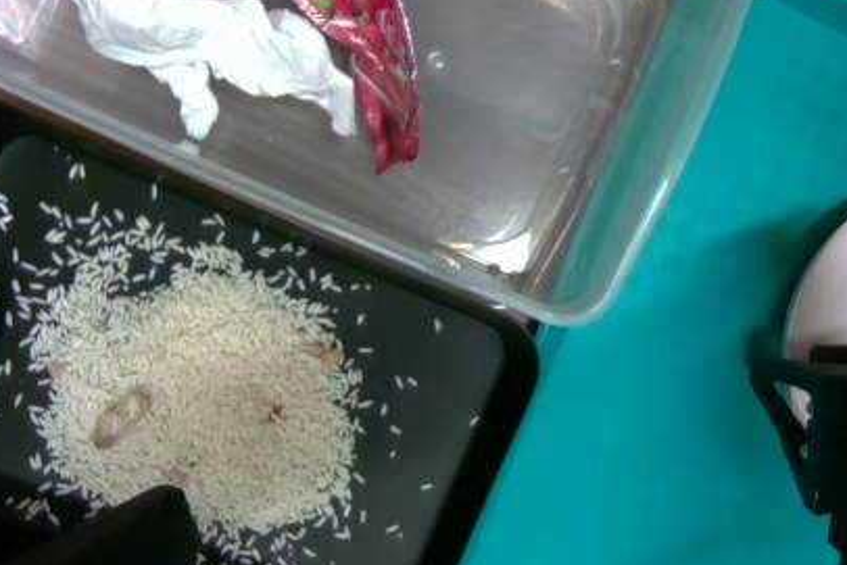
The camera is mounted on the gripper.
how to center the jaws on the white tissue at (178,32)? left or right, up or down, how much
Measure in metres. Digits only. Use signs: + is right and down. -0.138, -0.045
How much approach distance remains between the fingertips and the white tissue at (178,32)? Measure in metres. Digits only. 0.216
